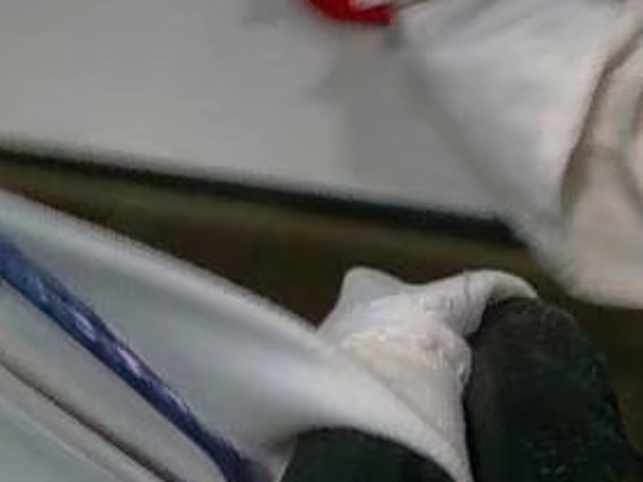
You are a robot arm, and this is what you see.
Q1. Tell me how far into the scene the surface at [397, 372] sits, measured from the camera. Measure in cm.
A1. ~7.7 cm

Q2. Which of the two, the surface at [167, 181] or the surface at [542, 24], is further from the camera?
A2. the surface at [167, 181]

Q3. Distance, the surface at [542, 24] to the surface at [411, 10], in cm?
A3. ~6.4 cm

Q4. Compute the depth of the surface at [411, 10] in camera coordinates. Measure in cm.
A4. ~34.1 cm

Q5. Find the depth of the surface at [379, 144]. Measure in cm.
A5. ~34.2 cm

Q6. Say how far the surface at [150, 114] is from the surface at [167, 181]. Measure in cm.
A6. ~3.4 cm

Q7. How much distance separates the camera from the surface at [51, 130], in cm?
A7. ~37.5 cm

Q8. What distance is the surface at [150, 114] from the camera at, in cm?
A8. ~37.2 cm

